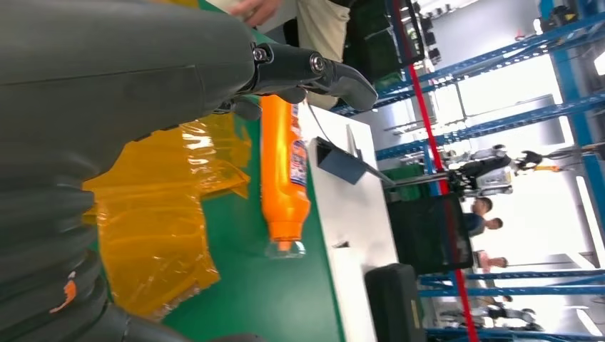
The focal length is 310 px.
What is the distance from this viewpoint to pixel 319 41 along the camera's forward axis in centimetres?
118.6

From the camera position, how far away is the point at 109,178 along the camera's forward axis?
1.014 ft
